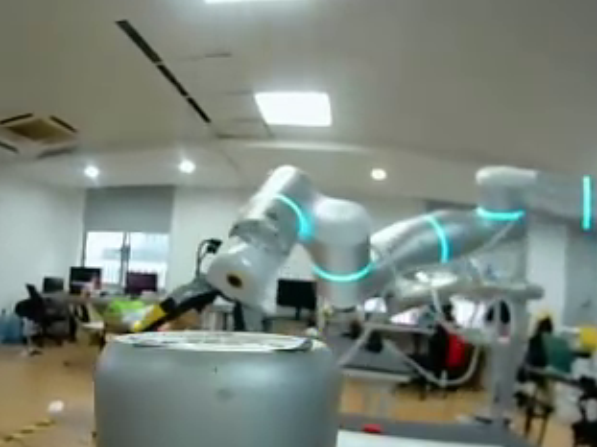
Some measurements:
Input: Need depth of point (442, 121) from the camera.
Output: 3478 millimetres
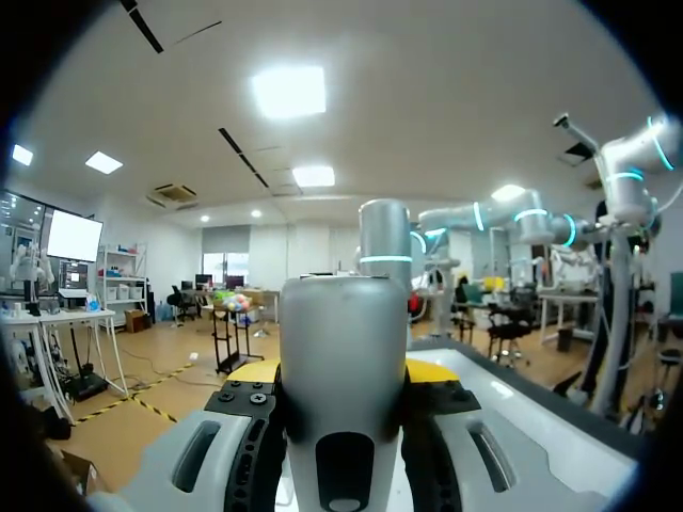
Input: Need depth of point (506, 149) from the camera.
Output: 2152 millimetres
